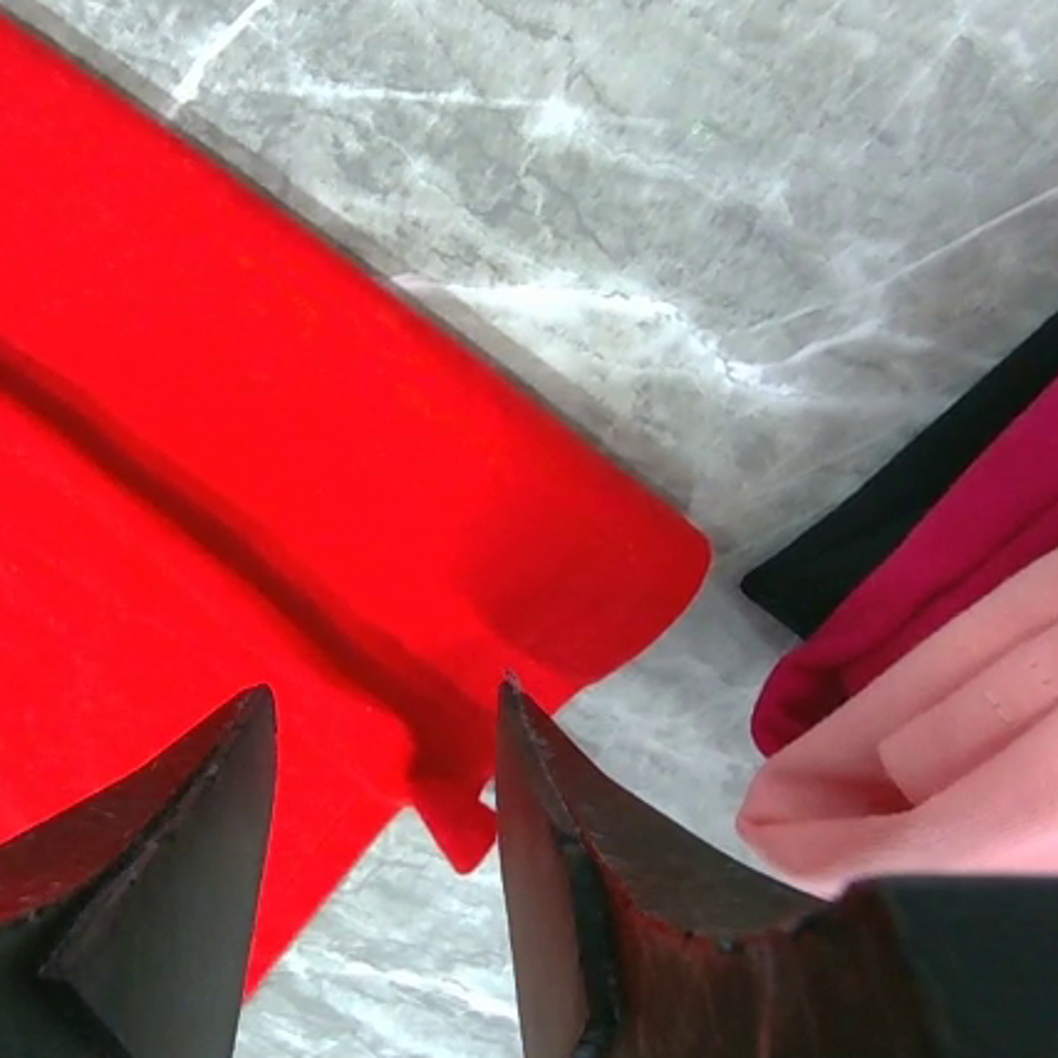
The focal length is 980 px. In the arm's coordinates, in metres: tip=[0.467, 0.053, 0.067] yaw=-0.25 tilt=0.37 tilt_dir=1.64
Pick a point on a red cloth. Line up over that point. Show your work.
Red cloth: at (18, 447)
Going straight down, the gripper lands at: (419, 567)
Gap right in the image ≈ -0.079 m
Gap up in the image ≈ 0.020 m
Image right, in the arm's axes = (cos(yaw), sin(yaw)) = (cos(-0.25), sin(-0.25)) = (0.969, -0.247)
Image up, in the arm's axes = (-sin(yaw), cos(yaw)) = (0.247, 0.969)
Move = gap right × image right + gap up × image up = -0.079 × (0.969, -0.247) + 0.020 × (0.247, 0.969) = (-0.072, 0.039) m
Target = tip + move = (0.467, 0.053) + (-0.072, 0.039) = (0.395, 0.092) m
Length of the move = √((-0.072)² + 0.039²) = 0.082 m
Lined up before the move (within 0.02 m)? 0.082 ≥ 0.02, so no
